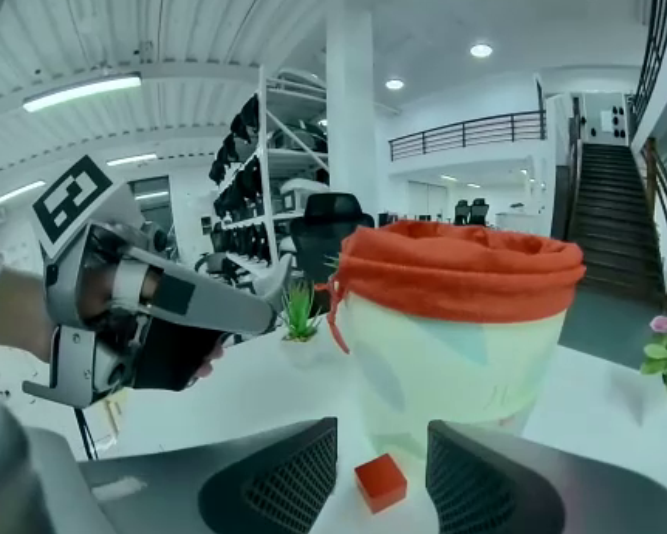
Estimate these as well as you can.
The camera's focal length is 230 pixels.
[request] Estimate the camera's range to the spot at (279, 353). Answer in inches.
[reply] The spot at (279, 353) sits about 14.7 inches away.
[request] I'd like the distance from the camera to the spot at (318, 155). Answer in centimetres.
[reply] The camera is 161.3 centimetres from the spot at (318, 155).
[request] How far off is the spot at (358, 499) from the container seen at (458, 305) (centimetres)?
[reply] I get 17.2 centimetres.
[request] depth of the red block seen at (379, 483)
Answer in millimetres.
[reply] Approximately 118 millimetres.
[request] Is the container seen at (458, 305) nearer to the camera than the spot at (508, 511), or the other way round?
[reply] I'd say the spot at (508, 511).
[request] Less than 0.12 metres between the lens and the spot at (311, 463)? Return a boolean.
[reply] true
